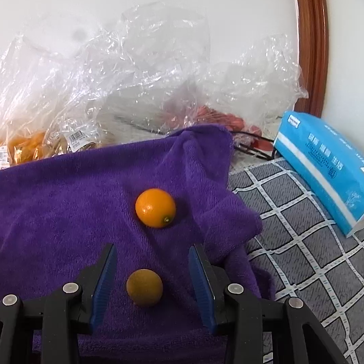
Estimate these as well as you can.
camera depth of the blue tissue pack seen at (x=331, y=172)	0.148 m
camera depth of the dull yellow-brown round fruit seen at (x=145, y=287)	0.121 m
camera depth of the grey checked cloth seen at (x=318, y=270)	0.119 m
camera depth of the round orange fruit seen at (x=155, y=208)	0.165 m
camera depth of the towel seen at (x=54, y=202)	0.217 m
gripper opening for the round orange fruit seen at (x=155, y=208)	0.035 m
